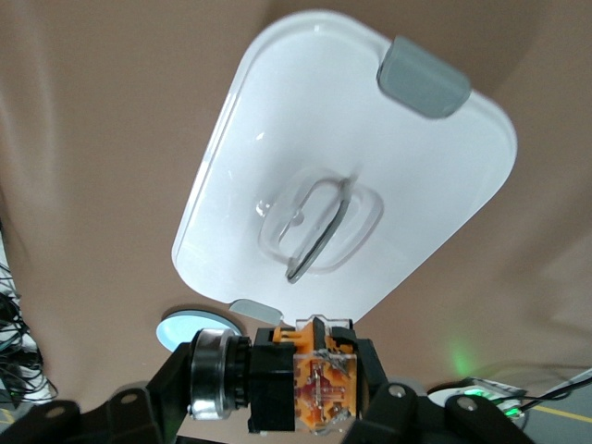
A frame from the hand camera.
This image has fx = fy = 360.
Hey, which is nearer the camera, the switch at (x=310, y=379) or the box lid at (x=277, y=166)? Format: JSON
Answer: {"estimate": "switch"}
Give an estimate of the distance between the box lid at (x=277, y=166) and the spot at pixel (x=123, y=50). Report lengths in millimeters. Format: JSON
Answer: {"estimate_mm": 247}
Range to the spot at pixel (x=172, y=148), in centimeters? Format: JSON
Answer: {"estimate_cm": 47.3}
